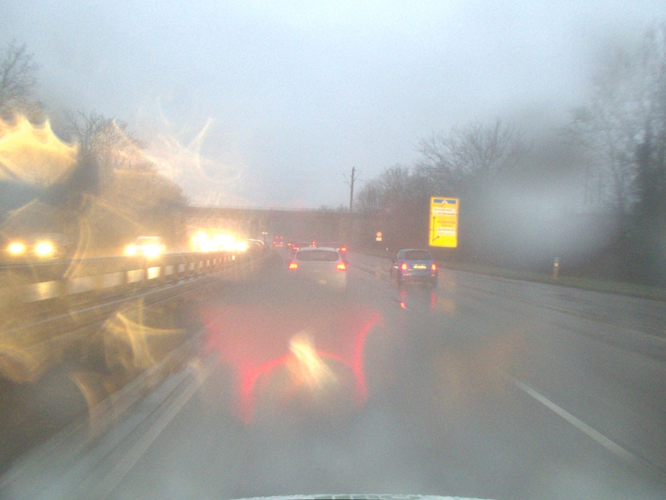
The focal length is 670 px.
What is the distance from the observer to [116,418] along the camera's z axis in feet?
19.6

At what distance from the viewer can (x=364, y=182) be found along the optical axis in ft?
200

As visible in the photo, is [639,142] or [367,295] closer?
[367,295]

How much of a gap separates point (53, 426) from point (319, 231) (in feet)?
41.5

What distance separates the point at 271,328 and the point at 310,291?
138 cm

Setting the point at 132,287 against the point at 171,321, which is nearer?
the point at 132,287

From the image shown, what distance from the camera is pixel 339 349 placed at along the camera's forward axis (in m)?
17.7

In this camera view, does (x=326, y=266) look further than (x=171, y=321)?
Yes

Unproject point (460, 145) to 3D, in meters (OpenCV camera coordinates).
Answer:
(11.31, -8.86, 59.76)

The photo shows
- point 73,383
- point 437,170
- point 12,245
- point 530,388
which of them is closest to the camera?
point 73,383

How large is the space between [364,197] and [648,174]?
3415cm

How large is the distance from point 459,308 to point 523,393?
5382 centimetres

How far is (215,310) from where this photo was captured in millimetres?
14384

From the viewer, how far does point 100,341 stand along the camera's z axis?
31.1 ft

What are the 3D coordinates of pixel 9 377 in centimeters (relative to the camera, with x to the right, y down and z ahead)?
(-315, 118, 656)

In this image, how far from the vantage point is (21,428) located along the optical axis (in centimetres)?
536

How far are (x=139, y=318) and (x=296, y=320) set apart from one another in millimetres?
6120

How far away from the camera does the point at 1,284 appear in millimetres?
6083

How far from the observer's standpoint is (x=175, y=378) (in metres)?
7.71

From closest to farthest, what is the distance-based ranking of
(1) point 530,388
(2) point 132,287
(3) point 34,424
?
(3) point 34,424, (1) point 530,388, (2) point 132,287

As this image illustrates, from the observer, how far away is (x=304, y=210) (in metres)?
17.9

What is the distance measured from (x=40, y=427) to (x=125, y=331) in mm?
5365

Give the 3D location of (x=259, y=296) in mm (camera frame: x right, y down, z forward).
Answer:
(-1937, 1161, 17731)
